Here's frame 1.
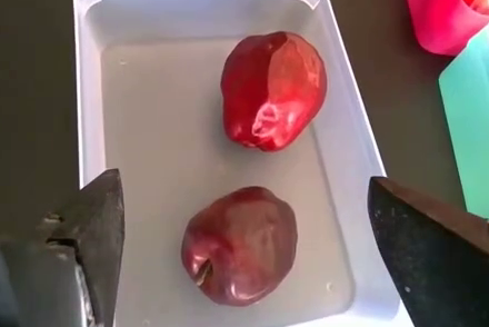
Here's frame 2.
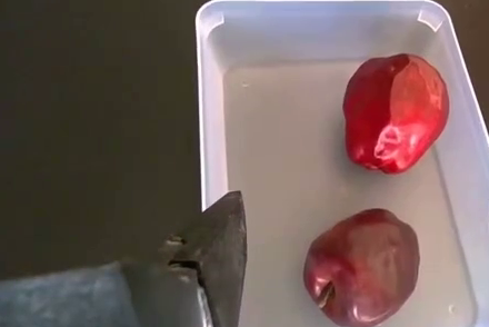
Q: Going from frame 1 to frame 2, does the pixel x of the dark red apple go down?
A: no
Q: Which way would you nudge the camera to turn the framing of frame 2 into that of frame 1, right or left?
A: right
